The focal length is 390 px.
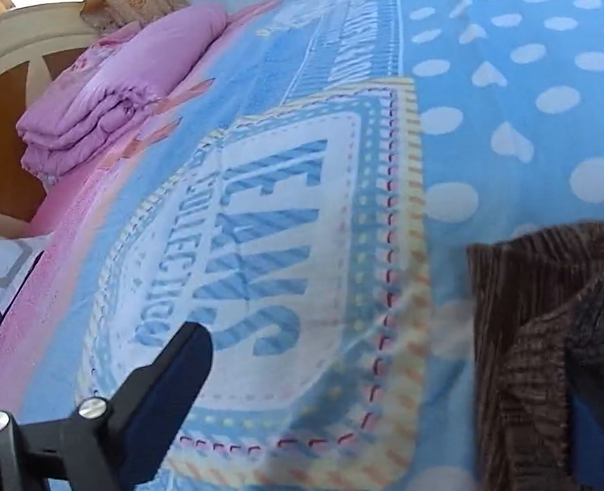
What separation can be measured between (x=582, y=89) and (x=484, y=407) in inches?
8.21

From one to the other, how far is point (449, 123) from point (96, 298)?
335 mm

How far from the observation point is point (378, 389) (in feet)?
0.496

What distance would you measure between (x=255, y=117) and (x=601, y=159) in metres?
0.314

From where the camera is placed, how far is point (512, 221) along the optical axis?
6.51 inches

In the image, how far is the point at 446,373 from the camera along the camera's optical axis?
0.461 ft

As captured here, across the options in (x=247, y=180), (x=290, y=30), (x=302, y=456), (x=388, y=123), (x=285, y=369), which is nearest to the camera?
(x=302, y=456)

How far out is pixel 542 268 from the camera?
5.10 inches

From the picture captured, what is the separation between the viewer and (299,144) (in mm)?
296

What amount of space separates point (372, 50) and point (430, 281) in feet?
0.908

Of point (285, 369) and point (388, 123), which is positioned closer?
point (285, 369)

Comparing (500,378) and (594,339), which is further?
(500,378)

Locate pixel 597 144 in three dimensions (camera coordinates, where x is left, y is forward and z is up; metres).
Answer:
(-0.160, 0.162, 0.054)

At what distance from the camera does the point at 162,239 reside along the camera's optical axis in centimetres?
32.9

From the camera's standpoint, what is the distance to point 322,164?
10.47 inches

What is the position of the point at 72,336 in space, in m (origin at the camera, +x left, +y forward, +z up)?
(0.220, 0.316, -0.088)

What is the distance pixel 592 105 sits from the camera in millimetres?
177

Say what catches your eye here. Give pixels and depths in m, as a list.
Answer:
- folded pink blanket (117, 102): 0.679 m
